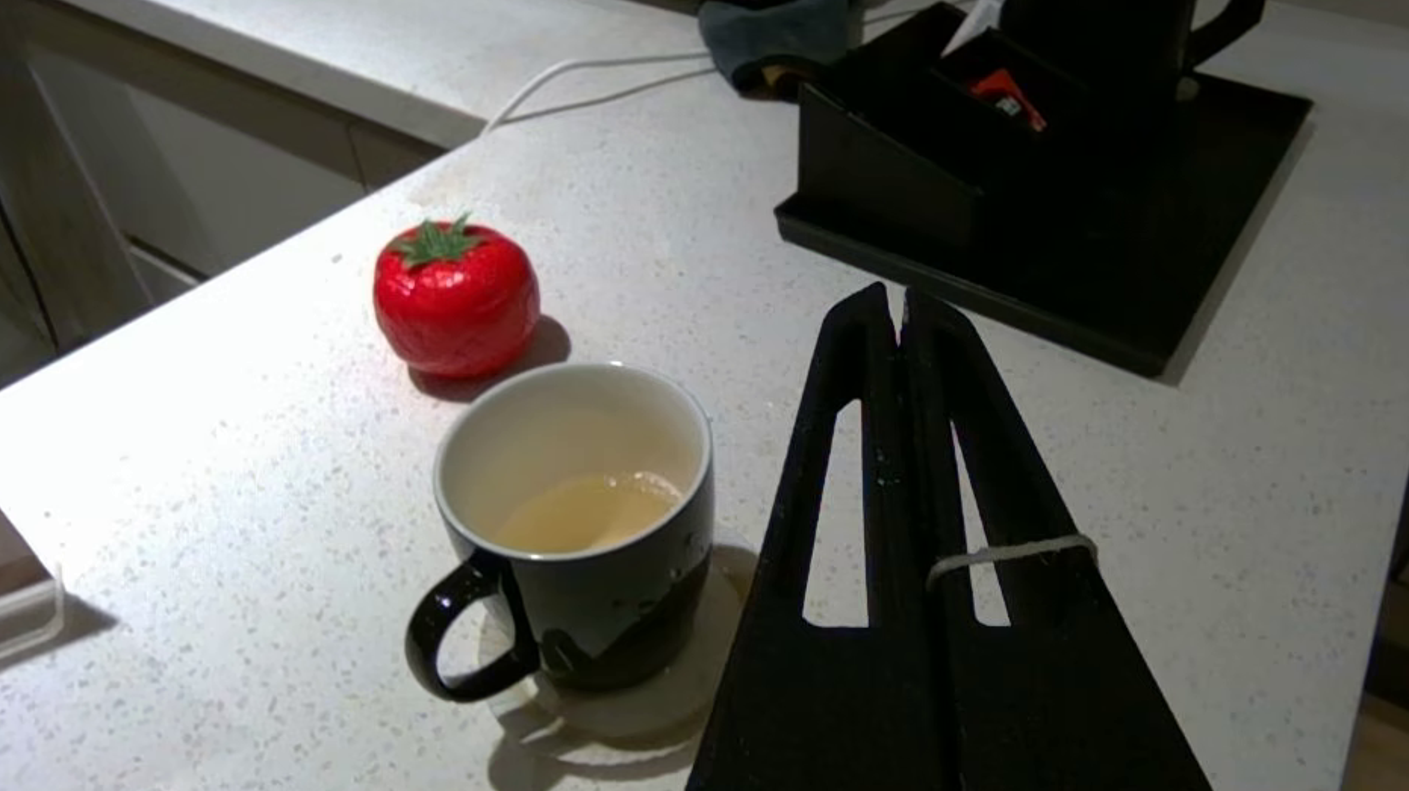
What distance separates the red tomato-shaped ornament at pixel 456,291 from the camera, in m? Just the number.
0.451

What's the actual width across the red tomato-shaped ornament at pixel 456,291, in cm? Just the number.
7.4

